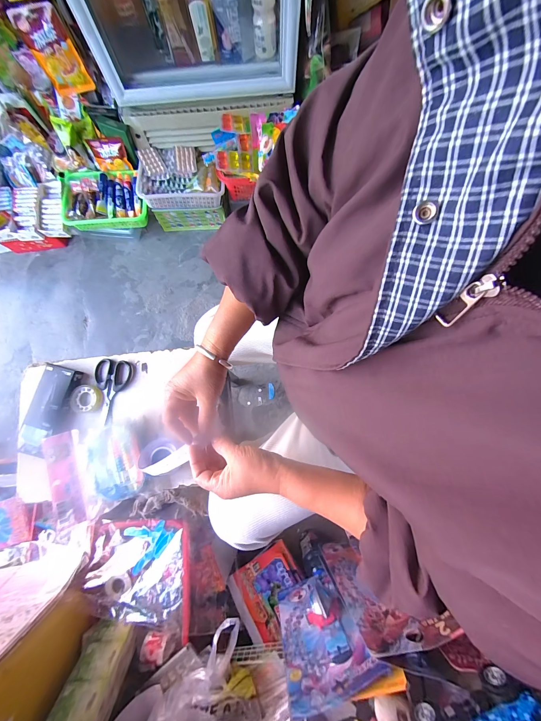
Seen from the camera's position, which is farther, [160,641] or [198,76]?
[198,76]

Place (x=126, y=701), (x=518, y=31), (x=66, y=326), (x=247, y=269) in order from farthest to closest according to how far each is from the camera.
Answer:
(x=66, y=326)
(x=126, y=701)
(x=247, y=269)
(x=518, y=31)

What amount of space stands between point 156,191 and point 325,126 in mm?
828

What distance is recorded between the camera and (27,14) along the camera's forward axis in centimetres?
63.4

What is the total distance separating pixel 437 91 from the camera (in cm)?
11.9

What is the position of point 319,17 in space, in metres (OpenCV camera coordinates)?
(0.114, -0.796, 0.628)

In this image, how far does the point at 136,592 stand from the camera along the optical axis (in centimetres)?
50.4

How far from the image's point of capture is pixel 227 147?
821 mm

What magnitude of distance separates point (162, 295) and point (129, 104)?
53.8 centimetres

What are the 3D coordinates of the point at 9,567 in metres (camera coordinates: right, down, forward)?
(-0.520, 0.413, 0.540)

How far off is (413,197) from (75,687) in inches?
29.67

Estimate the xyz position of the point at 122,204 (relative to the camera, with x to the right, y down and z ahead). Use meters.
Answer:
(-0.483, -0.511, 0.881)

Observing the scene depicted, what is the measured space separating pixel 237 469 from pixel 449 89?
345 mm

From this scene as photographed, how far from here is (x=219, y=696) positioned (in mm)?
443

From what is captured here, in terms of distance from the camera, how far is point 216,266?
12.26 inches

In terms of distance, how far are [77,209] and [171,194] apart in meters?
0.308

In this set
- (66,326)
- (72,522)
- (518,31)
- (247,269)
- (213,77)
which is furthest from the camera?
(66,326)

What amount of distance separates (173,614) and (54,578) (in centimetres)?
23.1

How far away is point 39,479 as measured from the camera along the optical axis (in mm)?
441

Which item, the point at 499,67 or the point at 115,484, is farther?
the point at 115,484

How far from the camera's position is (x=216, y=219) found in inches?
37.70

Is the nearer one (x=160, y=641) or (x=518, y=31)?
(x=518, y=31)

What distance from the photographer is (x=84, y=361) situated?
0.477 metres
